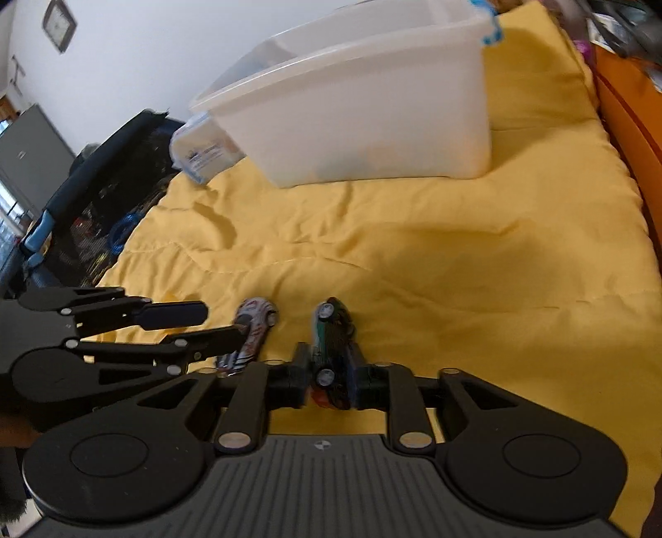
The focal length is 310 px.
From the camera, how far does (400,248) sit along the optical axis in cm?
20.7

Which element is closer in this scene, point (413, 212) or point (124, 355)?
point (124, 355)

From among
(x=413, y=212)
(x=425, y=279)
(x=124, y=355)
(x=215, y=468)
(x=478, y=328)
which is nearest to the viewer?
(x=215, y=468)

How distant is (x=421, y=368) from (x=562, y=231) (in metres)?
0.13

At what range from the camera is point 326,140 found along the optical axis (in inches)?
9.93

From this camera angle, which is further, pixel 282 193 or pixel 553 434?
pixel 282 193

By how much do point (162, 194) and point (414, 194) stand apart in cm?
89.9

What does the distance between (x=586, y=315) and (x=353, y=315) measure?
0.472 feet

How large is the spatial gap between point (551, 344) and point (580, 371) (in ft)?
0.08

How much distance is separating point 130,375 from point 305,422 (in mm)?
99

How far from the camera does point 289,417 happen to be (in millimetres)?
169

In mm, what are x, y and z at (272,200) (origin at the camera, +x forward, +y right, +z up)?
(326, -60, 86)

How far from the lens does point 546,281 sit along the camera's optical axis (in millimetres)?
147

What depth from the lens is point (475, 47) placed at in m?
0.13

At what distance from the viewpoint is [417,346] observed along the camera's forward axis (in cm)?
16.4

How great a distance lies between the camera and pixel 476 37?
120mm

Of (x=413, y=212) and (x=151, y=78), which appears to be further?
(x=151, y=78)

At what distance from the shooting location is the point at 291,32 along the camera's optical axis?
290 millimetres

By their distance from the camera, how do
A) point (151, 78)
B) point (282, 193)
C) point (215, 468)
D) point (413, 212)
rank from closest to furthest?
point (215, 468) < point (413, 212) < point (282, 193) < point (151, 78)

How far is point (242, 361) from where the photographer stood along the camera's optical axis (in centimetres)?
19.5

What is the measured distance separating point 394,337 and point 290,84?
195mm

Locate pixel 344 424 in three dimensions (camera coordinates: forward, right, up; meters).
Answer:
(0.155, 0.009, -0.079)

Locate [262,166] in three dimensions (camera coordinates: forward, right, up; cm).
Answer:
(31.5, -7.1, 12.2)
